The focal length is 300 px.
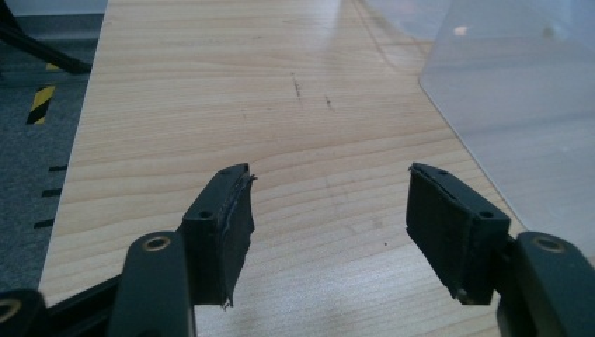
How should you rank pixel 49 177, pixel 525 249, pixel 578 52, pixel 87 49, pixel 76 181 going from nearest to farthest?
pixel 525 249, pixel 578 52, pixel 76 181, pixel 49 177, pixel 87 49

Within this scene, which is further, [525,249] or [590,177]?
[590,177]

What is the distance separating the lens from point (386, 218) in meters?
0.17

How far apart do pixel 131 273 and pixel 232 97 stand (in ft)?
0.59

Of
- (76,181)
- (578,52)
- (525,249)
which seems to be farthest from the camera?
(76,181)

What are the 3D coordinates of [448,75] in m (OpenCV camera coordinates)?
(0.110, -0.067, 0.218)

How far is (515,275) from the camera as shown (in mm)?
63

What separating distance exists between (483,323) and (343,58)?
21.3 cm

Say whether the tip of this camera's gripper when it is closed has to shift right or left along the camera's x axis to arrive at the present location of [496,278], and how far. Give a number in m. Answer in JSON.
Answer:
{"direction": "right", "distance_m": 0.035}

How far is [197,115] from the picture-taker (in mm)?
206

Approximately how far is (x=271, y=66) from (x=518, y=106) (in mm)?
171

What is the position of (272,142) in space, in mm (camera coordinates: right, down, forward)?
(-15, -16, 197)

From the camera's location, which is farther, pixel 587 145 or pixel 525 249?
pixel 587 145

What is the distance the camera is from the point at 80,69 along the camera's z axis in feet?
3.38

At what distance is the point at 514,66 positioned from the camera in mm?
167

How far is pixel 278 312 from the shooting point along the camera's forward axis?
5.36 inches

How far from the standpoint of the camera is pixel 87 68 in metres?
1.03

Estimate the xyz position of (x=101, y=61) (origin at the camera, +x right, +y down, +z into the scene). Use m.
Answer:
(-0.150, -0.083, 0.233)

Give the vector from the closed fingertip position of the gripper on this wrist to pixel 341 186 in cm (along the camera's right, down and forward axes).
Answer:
(1.6, 0.4, 6.9)

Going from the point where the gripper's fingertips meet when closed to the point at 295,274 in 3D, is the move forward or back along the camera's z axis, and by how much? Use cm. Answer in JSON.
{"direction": "forward", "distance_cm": 3.5}

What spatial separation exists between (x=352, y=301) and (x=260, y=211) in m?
0.07

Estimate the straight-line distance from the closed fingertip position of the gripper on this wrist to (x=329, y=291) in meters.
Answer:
0.06

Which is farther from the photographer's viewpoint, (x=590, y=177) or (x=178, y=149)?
(x=178, y=149)

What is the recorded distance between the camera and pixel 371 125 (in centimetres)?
21.4

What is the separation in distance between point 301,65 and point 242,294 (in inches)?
7.25

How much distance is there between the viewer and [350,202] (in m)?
0.17

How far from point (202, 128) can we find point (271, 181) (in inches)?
2.43
